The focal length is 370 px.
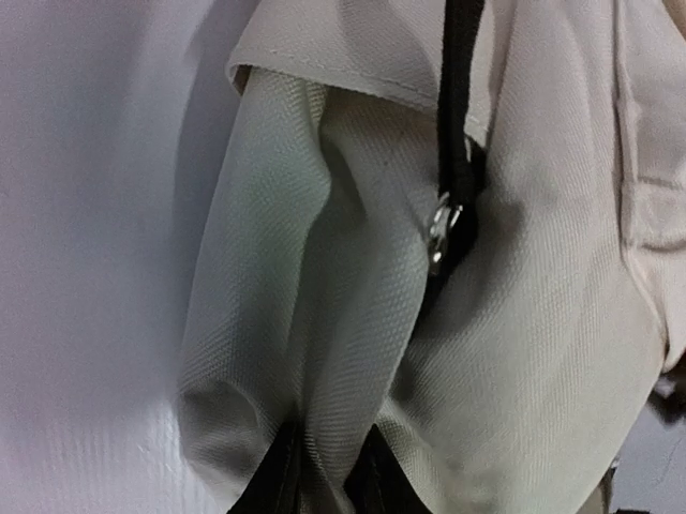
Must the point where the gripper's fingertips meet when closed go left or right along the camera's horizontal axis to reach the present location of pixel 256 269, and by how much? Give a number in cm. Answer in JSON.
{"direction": "left", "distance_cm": 2.0}

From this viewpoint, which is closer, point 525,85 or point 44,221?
point 44,221

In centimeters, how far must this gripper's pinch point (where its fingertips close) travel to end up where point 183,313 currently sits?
5.9

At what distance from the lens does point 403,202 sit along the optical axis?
0.281ft

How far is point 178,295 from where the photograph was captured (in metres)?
0.11

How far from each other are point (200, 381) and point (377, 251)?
0.06 metres

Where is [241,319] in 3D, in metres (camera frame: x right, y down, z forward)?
(-0.023, 0.017, 0.089)

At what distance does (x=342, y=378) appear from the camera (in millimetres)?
82

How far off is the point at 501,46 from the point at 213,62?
101 millimetres

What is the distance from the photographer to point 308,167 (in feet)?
0.30

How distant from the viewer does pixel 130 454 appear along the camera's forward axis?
101 mm

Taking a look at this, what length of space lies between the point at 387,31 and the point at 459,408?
11.6 centimetres

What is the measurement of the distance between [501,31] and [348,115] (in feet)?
0.25

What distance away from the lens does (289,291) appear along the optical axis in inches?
3.73

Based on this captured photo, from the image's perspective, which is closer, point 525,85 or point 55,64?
point 55,64

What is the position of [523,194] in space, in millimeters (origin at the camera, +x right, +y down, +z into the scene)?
(61, -18, 106)

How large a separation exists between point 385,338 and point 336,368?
1.4 cm

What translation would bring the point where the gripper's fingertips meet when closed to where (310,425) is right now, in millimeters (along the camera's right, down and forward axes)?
(-6, -8, -10)

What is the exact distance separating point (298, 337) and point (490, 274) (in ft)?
0.20

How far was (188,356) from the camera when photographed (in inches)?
3.61

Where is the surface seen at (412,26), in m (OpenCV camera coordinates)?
(0.021, -0.061, 0.085)

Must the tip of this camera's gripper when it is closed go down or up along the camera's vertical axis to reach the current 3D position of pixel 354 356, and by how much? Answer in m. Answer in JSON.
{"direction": "up", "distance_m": 0.027}

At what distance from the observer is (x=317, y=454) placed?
8.1 cm

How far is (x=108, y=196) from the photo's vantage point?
0.303 feet
